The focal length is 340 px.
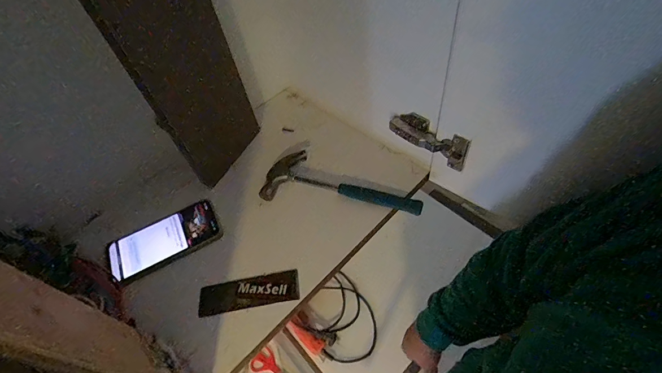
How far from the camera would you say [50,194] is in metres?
0.47

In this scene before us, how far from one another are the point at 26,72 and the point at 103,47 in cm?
9.4

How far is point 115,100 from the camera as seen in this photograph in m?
0.49

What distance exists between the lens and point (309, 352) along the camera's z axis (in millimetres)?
925

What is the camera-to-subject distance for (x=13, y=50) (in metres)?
0.42

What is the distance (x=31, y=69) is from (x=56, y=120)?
66 mm

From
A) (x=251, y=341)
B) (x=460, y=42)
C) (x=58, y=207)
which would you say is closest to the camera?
(x=460, y=42)

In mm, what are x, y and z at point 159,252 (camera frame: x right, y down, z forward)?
(-250, 96, 502)

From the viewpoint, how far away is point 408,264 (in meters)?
0.98

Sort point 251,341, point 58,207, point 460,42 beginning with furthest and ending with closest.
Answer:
point 58,207 → point 251,341 → point 460,42

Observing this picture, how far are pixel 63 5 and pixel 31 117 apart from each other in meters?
0.15

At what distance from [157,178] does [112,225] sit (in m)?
0.09

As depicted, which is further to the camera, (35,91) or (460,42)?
(35,91)

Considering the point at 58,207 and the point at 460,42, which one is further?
the point at 58,207

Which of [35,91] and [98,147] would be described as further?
[98,147]

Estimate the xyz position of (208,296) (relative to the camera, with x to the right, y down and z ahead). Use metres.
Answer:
(-0.163, 0.147, 0.458)

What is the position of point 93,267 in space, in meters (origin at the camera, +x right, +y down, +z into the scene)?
(-0.323, 0.110, 0.468)

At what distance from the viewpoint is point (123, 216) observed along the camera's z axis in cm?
52.2

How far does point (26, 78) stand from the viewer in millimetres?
438

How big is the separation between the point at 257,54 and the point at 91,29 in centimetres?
31.9

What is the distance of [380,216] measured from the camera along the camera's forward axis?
1.644 feet

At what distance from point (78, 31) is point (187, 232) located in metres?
0.30

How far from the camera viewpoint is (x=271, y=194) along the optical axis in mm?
554
